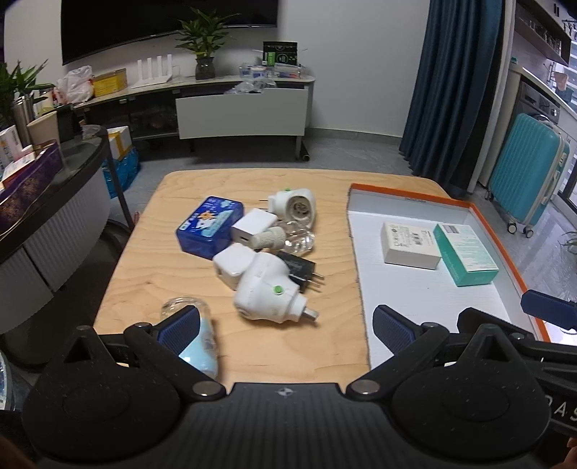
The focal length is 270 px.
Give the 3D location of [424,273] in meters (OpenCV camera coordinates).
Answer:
(0.179, 0.034, 0.319)

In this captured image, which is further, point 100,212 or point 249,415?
point 100,212

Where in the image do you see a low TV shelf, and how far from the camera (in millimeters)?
[216, 94], 1064 millimeters

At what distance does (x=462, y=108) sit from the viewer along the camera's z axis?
3.195 ft

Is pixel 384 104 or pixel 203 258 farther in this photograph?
pixel 384 104

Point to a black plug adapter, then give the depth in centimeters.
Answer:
(300,272), 28.6 centimeters

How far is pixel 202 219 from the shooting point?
328 millimetres

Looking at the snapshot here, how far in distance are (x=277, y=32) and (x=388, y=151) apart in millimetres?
1045

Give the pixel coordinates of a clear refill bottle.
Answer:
(291, 236)

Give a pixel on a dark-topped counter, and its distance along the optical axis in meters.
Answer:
[82, 157], 0.426 meters

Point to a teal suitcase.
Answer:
(526, 170)

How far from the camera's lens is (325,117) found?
5.191ft

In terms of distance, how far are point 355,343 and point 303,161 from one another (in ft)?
4.17

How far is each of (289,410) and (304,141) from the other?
5.594ft

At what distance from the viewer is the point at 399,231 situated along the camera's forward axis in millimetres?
339

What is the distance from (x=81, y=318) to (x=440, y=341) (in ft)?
2.44

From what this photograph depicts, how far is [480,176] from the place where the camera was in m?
1.44

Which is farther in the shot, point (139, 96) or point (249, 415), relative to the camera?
point (139, 96)

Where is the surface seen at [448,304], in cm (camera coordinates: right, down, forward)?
(19.7, 7.0, 28.3)

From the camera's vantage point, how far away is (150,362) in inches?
2.70

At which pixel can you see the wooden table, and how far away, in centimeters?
(173,260), 31.7 centimeters

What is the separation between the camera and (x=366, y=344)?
24.8 centimetres

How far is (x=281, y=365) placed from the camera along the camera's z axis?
0.23 meters
